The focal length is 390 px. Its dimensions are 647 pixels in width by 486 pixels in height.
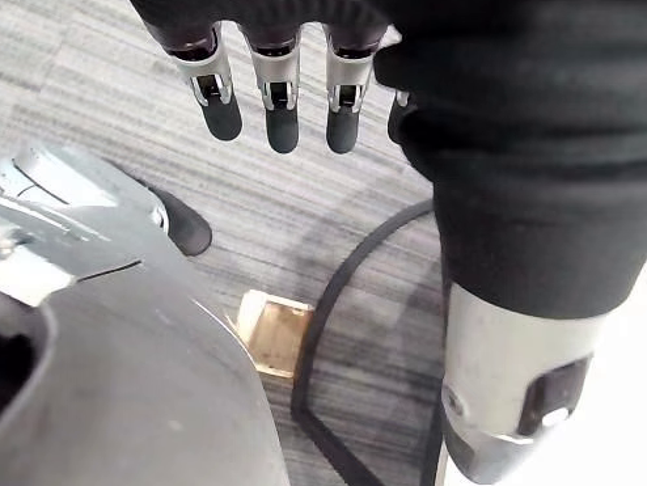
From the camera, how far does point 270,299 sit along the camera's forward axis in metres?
0.567

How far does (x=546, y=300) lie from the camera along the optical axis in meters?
0.064

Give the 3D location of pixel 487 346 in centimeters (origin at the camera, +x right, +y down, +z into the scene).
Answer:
(3.1, 1.9, 7.4)

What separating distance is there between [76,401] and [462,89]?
0.093 meters

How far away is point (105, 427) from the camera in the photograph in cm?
8.3

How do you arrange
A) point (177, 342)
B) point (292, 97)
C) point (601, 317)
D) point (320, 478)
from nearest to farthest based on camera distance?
point (601, 317)
point (177, 342)
point (292, 97)
point (320, 478)

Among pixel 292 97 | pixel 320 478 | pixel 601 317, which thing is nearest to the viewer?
pixel 601 317

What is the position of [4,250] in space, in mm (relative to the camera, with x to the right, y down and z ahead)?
(-105, 3, 131)

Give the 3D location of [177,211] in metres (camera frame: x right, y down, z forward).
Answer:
(-0.193, -0.042, 0.525)

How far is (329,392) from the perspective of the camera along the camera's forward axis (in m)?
0.578

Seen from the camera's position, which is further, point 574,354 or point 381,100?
point 381,100

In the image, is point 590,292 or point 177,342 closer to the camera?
point 590,292

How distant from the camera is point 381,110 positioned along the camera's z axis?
0.640 metres

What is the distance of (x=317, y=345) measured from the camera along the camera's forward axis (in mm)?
580

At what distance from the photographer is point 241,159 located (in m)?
0.572

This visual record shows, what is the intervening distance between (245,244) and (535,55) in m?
0.536

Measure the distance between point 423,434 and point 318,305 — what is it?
25.8cm

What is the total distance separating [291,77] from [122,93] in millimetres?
476

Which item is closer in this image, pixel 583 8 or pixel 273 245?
pixel 583 8

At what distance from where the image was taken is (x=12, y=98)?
50.4 centimetres

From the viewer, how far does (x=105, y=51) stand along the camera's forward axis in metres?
0.538

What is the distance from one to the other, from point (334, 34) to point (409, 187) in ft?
1.689

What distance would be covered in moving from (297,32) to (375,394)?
0.552 metres
